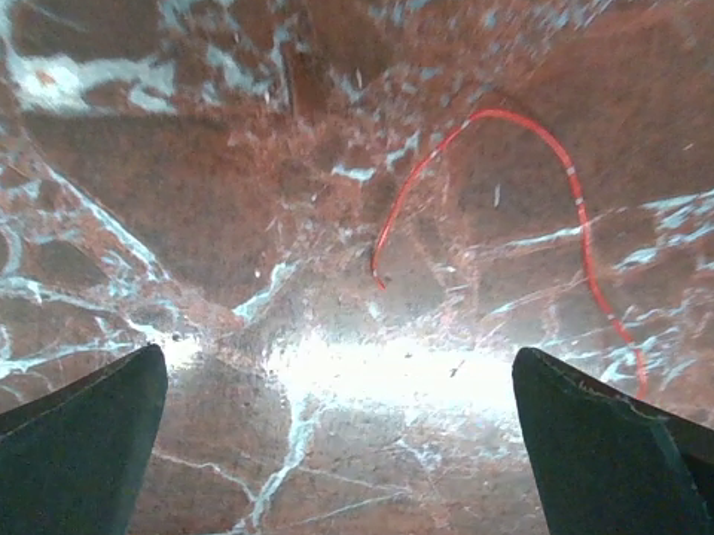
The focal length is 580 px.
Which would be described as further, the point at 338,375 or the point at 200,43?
the point at 338,375

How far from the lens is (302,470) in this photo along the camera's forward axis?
9.73 inches

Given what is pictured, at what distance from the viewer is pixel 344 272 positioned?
0.219 metres

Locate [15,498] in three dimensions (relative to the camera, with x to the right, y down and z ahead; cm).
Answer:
(-4.8, 3.2, 7.9)

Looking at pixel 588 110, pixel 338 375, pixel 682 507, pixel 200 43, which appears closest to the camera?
pixel 682 507

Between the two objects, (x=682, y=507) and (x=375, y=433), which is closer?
(x=682, y=507)

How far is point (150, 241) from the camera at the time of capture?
205mm

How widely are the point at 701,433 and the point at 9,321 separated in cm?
21.6

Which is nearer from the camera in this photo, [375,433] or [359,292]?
[359,292]

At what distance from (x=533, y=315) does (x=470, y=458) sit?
7.1 centimetres

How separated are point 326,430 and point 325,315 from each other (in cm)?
5.3

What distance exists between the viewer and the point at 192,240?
0.207m

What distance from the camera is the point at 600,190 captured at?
0.728 feet

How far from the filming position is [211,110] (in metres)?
0.194

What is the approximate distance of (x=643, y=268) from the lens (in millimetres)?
236

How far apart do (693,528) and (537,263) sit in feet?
0.529

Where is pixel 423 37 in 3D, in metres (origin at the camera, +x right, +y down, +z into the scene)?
(0.022, -0.076, 0.195)

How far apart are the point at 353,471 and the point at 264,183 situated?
5.16 inches

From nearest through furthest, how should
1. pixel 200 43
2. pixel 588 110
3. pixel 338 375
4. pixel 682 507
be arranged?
pixel 682 507
pixel 200 43
pixel 588 110
pixel 338 375

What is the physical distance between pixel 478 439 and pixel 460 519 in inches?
1.76

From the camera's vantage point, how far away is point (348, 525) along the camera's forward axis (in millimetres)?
261

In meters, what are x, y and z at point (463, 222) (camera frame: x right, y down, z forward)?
(0.039, -0.017, 0.219)

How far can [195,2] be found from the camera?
0.598 feet
